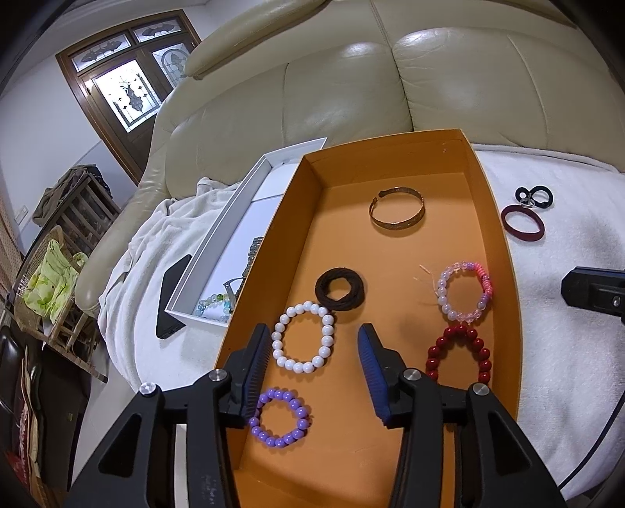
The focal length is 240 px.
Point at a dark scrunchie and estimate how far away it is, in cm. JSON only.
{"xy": [354, 299], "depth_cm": 19.4}
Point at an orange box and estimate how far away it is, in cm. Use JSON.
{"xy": [343, 464], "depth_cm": 13.0}
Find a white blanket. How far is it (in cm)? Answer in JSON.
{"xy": [176, 226], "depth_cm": 44.2}
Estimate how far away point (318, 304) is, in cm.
20.9
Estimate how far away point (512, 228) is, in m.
0.166
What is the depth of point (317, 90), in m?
0.367
